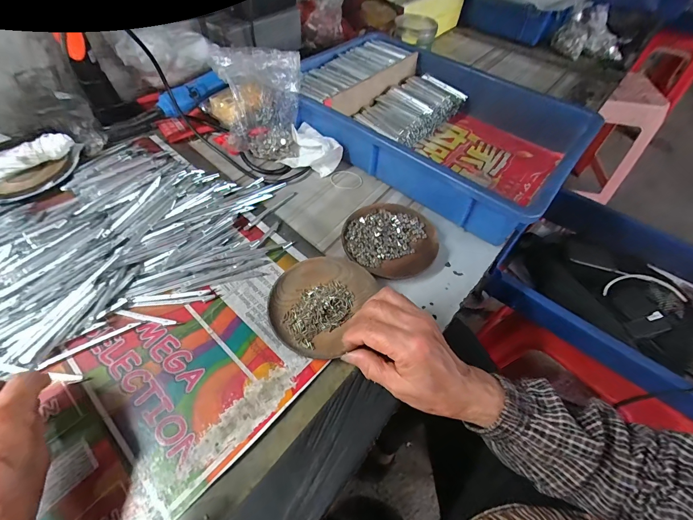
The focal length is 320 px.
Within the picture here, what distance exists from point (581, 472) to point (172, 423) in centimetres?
34.1

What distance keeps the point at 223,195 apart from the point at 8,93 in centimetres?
33.6

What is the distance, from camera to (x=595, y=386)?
54.2cm

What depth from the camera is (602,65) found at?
2.605 ft

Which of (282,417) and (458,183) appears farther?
(458,183)

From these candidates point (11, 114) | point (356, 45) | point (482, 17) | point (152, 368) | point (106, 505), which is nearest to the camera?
point (106, 505)

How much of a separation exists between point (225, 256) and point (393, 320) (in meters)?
0.21

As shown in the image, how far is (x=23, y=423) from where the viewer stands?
0.690ft

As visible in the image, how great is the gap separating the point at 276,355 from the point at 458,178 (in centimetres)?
27.6

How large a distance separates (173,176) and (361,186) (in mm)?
246

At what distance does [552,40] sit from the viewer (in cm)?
83.6

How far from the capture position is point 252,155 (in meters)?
0.49

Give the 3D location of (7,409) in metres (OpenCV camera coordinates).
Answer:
(-0.216, 0.096, 0.205)

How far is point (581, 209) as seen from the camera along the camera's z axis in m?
0.63

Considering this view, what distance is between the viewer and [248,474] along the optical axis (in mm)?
255

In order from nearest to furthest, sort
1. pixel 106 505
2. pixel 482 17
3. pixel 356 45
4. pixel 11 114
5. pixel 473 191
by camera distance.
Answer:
1. pixel 106 505
2. pixel 473 191
3. pixel 11 114
4. pixel 356 45
5. pixel 482 17

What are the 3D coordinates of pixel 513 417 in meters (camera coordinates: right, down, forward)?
(0.137, 0.130, 0.265)

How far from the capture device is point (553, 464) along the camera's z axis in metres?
0.27

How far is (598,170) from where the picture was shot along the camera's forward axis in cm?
144.8

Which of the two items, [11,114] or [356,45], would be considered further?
[356,45]

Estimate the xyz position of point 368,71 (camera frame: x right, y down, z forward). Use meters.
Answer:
(0.036, -0.313, 0.534)

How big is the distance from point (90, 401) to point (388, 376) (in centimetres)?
26.1
